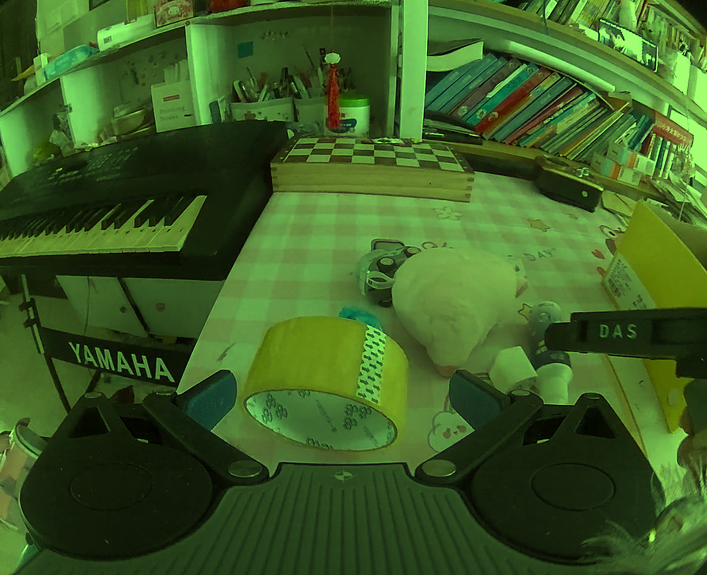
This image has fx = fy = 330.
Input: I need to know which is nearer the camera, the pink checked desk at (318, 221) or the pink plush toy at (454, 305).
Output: The pink plush toy
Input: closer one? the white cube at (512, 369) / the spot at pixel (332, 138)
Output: The white cube at (512, 369)
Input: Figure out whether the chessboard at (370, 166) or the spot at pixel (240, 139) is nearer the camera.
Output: The chessboard at (370, 166)
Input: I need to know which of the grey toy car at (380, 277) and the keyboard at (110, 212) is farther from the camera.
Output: The keyboard
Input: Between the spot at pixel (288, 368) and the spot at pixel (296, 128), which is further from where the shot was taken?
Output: The spot at pixel (296, 128)
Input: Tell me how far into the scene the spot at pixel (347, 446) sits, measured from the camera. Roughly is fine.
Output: Roughly 19 cm
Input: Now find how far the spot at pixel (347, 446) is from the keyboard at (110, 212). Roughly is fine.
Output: Roughly 48 cm
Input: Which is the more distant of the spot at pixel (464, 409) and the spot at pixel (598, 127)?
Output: The spot at pixel (598, 127)
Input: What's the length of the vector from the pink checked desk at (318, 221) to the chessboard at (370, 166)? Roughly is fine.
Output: Roughly 11 cm
